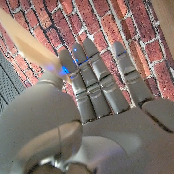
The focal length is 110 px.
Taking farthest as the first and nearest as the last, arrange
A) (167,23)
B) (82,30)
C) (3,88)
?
(3,88) > (82,30) > (167,23)

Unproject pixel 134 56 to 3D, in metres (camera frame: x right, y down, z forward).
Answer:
(0.228, -0.132, 0.505)

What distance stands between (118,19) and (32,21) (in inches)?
17.93

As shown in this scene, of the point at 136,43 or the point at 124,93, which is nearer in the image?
the point at 136,43

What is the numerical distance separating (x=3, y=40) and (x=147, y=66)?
832 mm

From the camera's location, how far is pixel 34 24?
601 mm

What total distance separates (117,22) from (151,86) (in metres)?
0.324

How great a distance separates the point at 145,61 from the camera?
49.8 centimetres

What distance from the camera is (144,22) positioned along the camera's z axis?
0.466m

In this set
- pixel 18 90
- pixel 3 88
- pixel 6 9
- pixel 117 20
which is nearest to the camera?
pixel 117 20

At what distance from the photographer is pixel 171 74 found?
481mm

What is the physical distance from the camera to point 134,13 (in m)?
0.471

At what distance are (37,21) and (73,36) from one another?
0.206 meters

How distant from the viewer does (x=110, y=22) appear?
1.654 feet

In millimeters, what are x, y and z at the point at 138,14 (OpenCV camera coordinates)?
(227, -290, 467)

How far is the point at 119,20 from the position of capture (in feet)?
1.620

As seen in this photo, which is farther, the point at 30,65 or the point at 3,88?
the point at 3,88

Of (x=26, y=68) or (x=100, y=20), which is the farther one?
(x=26, y=68)

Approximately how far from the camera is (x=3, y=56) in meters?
1.478

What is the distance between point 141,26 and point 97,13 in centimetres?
21.3

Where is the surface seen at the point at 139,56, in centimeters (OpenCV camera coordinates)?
(25.0, -13.3, 50.1)

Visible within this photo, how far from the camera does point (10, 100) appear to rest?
134.2 centimetres

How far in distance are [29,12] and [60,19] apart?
191 millimetres
